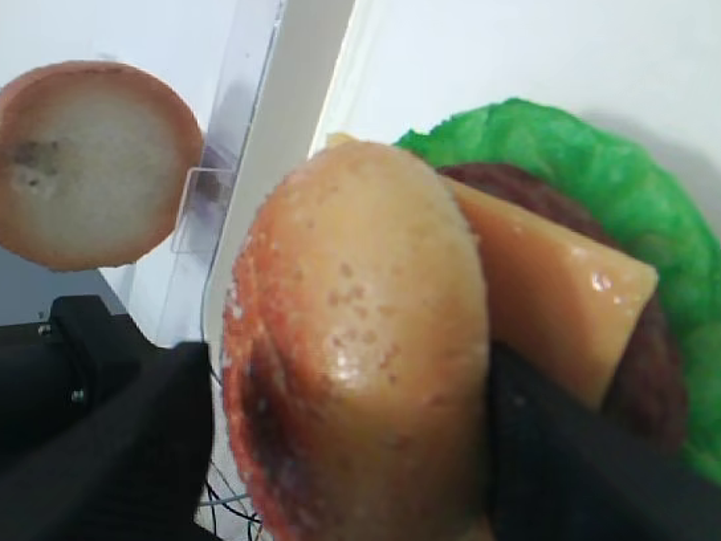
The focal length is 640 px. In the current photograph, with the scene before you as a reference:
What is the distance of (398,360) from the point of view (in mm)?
98

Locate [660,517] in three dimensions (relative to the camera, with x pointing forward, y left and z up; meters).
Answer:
(0.065, -0.029, -0.024)

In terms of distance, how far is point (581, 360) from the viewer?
0.123 metres

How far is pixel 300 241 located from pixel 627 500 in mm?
59

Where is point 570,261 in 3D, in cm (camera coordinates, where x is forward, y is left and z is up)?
(12.4, -4.0, 0.2)

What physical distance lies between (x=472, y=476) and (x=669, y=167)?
0.099 metres

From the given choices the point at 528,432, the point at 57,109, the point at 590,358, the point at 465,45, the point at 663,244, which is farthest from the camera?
the point at 57,109

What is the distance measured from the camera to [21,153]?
245 mm

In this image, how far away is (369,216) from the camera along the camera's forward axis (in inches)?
4.05

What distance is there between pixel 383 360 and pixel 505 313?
40mm

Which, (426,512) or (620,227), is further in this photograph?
(620,227)

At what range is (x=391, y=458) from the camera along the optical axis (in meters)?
0.099

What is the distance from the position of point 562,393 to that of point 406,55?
0.152 metres

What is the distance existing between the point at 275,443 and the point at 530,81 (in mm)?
130

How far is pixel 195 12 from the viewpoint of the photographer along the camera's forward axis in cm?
31.5

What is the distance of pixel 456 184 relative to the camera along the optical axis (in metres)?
0.139

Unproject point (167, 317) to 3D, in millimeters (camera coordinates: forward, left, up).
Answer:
(321, 96, -23)

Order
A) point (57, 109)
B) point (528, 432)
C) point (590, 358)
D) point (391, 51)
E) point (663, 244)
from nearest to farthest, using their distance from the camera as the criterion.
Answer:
point (528, 432)
point (590, 358)
point (663, 244)
point (391, 51)
point (57, 109)

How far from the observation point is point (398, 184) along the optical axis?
0.107 meters

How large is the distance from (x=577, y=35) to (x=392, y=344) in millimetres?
120

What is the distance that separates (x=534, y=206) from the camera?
14.0cm

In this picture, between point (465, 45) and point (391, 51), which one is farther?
point (391, 51)

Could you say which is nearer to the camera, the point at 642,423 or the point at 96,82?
the point at 642,423
